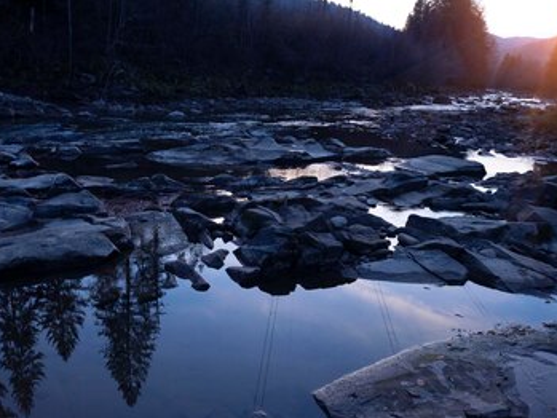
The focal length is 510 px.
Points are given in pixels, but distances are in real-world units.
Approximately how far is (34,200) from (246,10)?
4957 centimetres

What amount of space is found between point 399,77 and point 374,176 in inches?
2089

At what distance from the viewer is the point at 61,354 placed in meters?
4.65

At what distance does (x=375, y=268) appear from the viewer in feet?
23.6

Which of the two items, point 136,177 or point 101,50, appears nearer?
point 136,177

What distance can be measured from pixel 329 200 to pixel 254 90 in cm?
3211

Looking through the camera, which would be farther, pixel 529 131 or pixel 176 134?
pixel 529 131

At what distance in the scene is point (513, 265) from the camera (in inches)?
288

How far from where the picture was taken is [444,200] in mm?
11150

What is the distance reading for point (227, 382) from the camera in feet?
14.4

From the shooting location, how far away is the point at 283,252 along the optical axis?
7128mm

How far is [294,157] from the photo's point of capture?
15744 mm

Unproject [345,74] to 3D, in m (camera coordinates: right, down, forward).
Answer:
(7.36, -14.62, 56.79)

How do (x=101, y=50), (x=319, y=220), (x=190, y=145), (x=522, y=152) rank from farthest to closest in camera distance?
(x=101, y=50)
(x=522, y=152)
(x=190, y=145)
(x=319, y=220)

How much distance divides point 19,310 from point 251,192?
6517 mm

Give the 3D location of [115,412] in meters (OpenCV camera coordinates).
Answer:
(-1.28, 1.60, 3.85)

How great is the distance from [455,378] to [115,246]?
4927 millimetres

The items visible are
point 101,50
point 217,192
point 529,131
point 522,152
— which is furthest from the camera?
point 101,50

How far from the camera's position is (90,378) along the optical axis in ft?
14.2

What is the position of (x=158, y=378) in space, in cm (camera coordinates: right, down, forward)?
(-106, 151, 437)

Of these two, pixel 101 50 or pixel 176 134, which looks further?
pixel 101 50

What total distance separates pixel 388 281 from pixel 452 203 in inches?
190

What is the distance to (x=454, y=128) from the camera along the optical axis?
82.1ft
